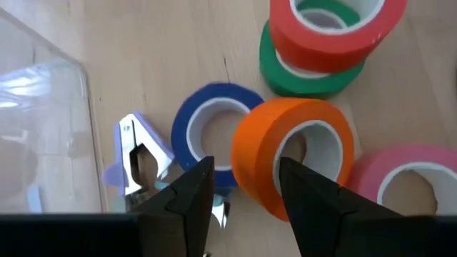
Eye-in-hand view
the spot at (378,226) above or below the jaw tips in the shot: below
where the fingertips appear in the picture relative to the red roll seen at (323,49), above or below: below
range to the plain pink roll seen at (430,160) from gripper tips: 0.090 meters
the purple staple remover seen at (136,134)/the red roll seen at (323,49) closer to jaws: the red roll
